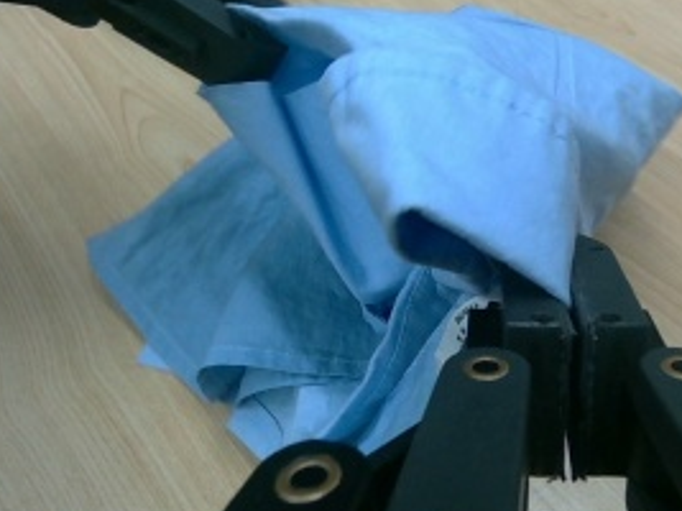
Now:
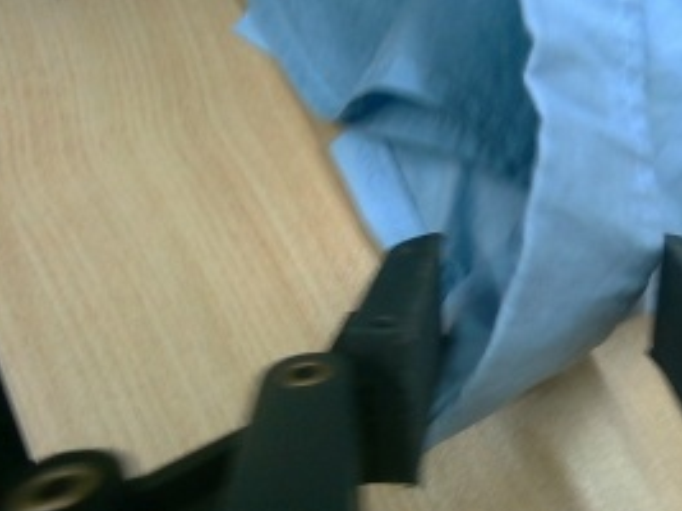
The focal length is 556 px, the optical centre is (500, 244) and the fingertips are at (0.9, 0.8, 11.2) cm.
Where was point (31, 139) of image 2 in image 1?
out of view
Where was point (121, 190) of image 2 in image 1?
[29, 426]
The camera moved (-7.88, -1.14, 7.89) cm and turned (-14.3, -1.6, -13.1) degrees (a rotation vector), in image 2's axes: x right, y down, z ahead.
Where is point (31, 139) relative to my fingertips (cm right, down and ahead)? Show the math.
Match in image 1: out of view, so can't triangulate
Depth by eye ≈ 12.4 cm
Right of the camera ≈ -10.6 cm
Down from the camera ≈ -2.4 cm
Offset = (right, down, depth) - fingertips = (-10.6, -2.4, 12.4) - (0.9, 0.8, 11.2) = (-11.5, -3.2, 1.2) cm
Would closing now pinch that exact spot? no
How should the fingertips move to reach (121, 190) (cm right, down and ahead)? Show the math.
Match in image 1: (29, 426)
Lens distortion: small
Without the rotation = (29, 426) rotated by (14.3, 1.6, 13.1) degrees = (54, 177)
Shift in x = 54 - 121 = -67 px
Pixels from centre = 54 - 500 = -446 px
Depth = (focal length · move right - pixels from centre · move ahead) / shift = (556 · (-7.88) - (-446) · 7.89) / (-67) = (-4381.28 - (-3518.94)) / (-67) = -862.34 / (-67) = 12.9 cm
Right of the camera = (x - centre x) · depth / focal length = (121 - 500) · 12.9 / 556 = -8.8 cm
Down from the camera = (y - centre y) · depth / focal length = (190 - 244) · 12.9 / 556 = -1.3 cm
Offset = (right, down, depth) - fingertips = (-8.8, -1.3, 12.9) - (0.9, 0.8, 11.2) = (-9.7, -2.1, 1.7) cm
Would closing now pinch that exact spot? no
